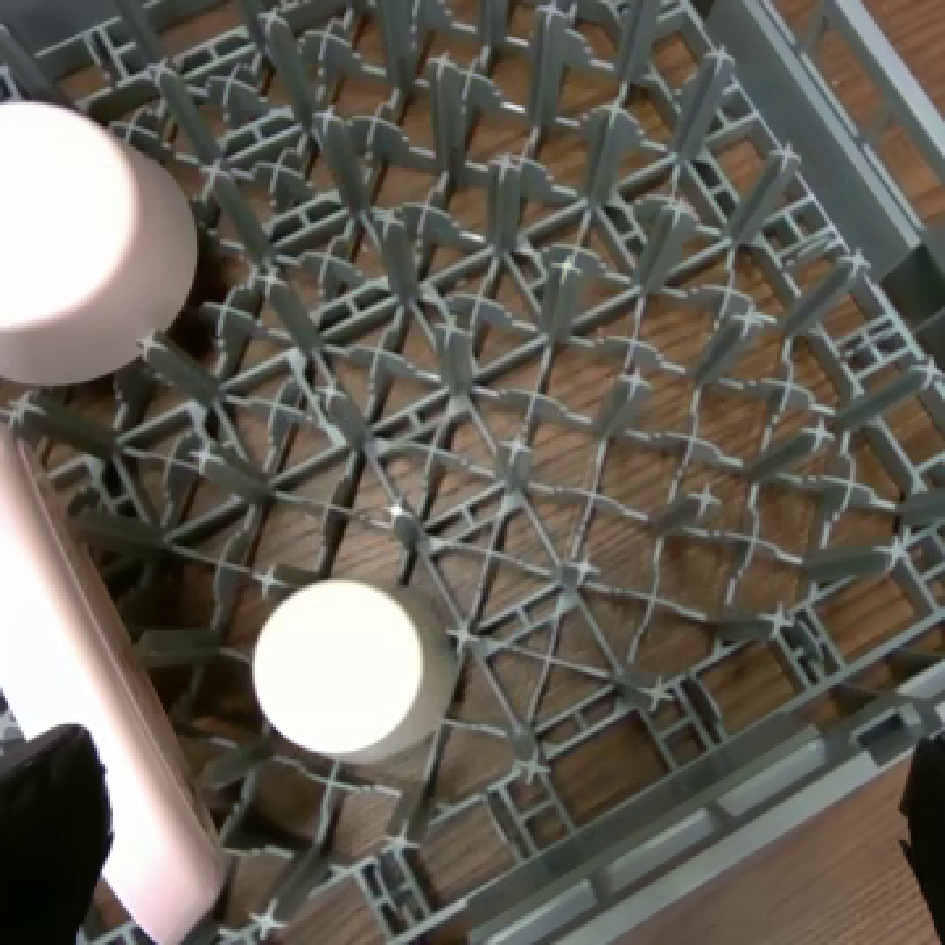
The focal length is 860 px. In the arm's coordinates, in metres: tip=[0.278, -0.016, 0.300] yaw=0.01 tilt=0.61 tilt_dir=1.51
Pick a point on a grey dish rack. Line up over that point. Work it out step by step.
Grey dish rack: pixel (429, 397)
Where the gripper would land: (478, 661)
Gap right in the image ≈ -0.025 m
Gap up in the image ≈ 0.123 m
Image right, in the arm's axes = (cos(yaw), sin(yaw)) = (cos(0.01), sin(0.01)) = (1.000, 0.010)
Image up, in the arm's axes = (-sin(yaw), cos(yaw)) = (-0.010, 1.000)
Move = gap right · image right + gap up · image up = -0.025 · (1.000, 0.010) + 0.123 · (-0.010, 1.000) = (-0.026, 0.123) m
Target = tip + move = (0.278, -0.016) + (-0.026, 0.123) = (0.252, 0.107) m
Distance to move = √((-0.026)² + 0.123²) = 0.126 m
Lined up already (within 0.02 m)? 0.126 ≥ 0.02, so no
